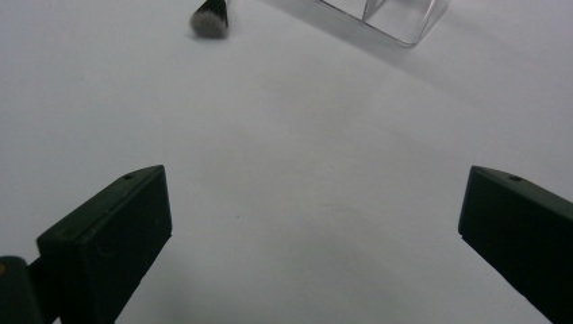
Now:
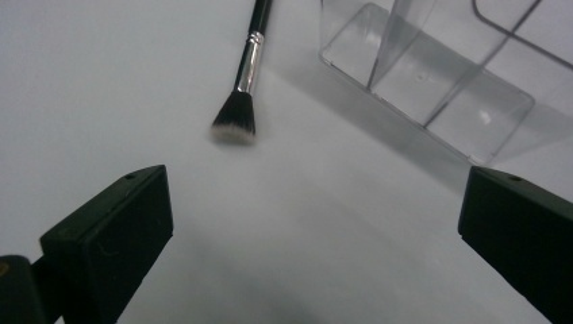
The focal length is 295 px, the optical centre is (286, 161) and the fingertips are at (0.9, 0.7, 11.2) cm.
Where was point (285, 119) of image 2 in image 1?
[253, 20]
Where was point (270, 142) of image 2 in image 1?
[241, 37]
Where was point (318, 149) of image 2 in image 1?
[279, 39]
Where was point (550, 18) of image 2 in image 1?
out of view
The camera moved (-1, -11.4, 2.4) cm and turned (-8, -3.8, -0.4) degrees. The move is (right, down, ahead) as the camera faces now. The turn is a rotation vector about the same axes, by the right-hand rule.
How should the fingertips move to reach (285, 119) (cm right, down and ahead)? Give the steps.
Same point in image 1: (253, 20)
Lens distortion: small
Corrected for the turn = (253, 20) rotated by (8, 3.8, 0.4) degrees = (272, -34)
Disparity in y = -34 - 119 = -153 px
Pixels from centre = -34 - 161 = -195 px
Depth = (focal length · move down - pixels from centre · move ahead) / disparity = (295 · (-11.4) - (-195) · 2.4) / (-153) = (-3363 - (-468)) / (-153) = -2895 / (-153) = 18.9 cm
Right of the camera = (x - centre x) · depth / focal length = (285 - 286) · 18.9 / 295 = -0.1 cm
Down from the camera = (y - centre y) · depth / focal length = (119 - 161) · 18.9 / 295 = -2.7 cm
Offset = (right, down, depth) - fingertips = (-0.1, -2.7, 18.9) - (0.9, 0.7, 11.2) = (-1.0, -3.4, 7.7) cm
Between the fingers? no
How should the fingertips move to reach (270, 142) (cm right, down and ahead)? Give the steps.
Same point in image 1: (241, 37)
Lens distortion: small
Corrected for the turn = (241, 37) rotated by (8, 3.8, 0.4) degrees = (259, -14)
Disparity in y = -14 - 142 = -156 px
Pixels from centre = -14 - 161 = -175 px
Depth = (focal length · move down - pixels from centre · move ahead) / disparity = (295 · (-11.4) - (-175) · 2.4) / (-156) = (-3363 - (-420)) / (-156) = -2943 / (-156) = 18.9 cm
Right of the camera = (x - centre x) · depth / focal length = (270 - 286) · 18.9 / 295 = -1.0 cm
Down from the camera = (y - centre y) · depth / focal length = (142 - 161) · 18.9 / 295 = -1.2 cm
Offset = (right, down, depth) - fingertips = (-1.0, -1.2, 18.9) - (0.9, 0.7, 11.2) = (-1.9, -1.9, 7.7) cm
Between the fingers? no
